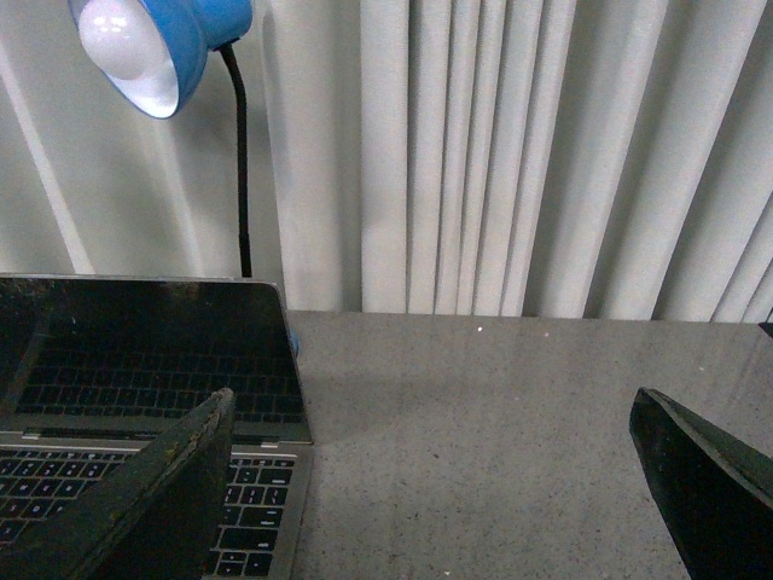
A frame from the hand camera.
<question>Need to align with the blue desk lamp seen at 163,47: what's my horizontal and vertical correction?
A) 17.4 cm to the left; 5.2 cm up
B) 17.4 cm to the right; 5.2 cm up
C) 17.4 cm to the left; 5.2 cm down
D) 17.4 cm to the right; 5.2 cm down</question>
<answer>A</answer>
<question>Compute the distance along the gripper's forward axis from the finger tips to the blue desk lamp seen at 163,47.
A) 16.4 cm
B) 32.0 cm
C) 62.4 cm
D) 121.7 cm</question>
<answer>B</answer>
